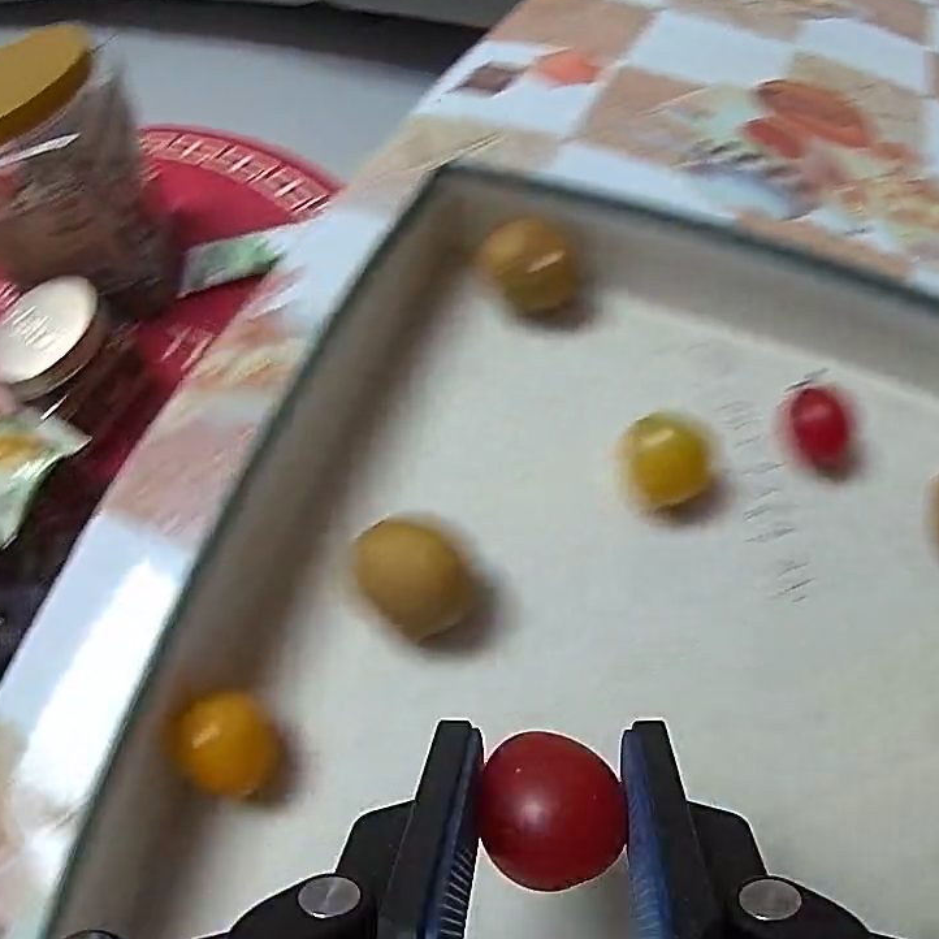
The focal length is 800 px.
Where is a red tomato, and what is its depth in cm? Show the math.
Location: (819, 423)
Opposite edges: (817, 385), (817, 468)
Span in the image = 468 - 385 = 83 px
Actual span: about 2.1 cm
Distance from the camera = focal length * actual span / span in the image = 800 * 2.1 / 83 = 20.2 cm
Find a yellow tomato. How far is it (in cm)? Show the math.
Location: (666, 458)
Opposite edges: (654, 413), (681, 505)
Span in the image = sqrt((681 - 654)^2 + (505 - 413)^2) = 96 px
Actual span: about 2.2 cm
Distance from the camera = focal length * actual span / span in the image = 800 * 2.2 / 96 = 18.3 cm
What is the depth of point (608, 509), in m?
0.197
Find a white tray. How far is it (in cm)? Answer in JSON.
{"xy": [806, 666], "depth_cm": 18.1}
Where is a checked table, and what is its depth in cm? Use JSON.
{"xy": [885, 52], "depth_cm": 31.8}
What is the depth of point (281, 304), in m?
0.229
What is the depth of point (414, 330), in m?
0.219
